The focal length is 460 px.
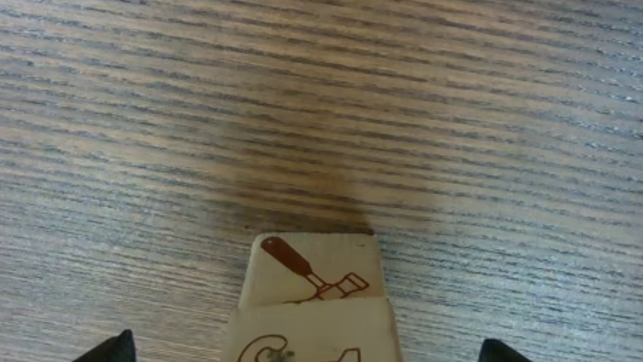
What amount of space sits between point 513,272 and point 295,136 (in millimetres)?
65

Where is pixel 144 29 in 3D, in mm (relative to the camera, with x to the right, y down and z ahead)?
(-35, -30, 91)

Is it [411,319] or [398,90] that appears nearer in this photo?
[398,90]

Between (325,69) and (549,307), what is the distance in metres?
0.085

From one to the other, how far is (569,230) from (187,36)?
3.80 inches

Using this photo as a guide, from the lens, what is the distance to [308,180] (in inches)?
4.18

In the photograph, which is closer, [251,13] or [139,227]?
[251,13]

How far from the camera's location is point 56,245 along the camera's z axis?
116 millimetres

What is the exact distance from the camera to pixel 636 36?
0.091 m

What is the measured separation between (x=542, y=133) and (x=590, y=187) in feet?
0.062

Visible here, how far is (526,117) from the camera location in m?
0.099

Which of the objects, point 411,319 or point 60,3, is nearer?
point 60,3

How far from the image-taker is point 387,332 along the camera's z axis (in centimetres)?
7.6

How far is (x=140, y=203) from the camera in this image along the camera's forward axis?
11.0cm

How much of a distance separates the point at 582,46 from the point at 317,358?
0.254 ft

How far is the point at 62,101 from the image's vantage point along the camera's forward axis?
3.87 inches

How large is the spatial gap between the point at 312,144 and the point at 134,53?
4.1cm

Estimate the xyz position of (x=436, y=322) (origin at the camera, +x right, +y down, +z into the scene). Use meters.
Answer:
(0.031, 0.038, 0.125)

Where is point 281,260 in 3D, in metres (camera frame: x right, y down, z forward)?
(-0.009, 0.017, 0.100)

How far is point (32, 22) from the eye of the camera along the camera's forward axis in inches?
3.58

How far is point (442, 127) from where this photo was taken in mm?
100
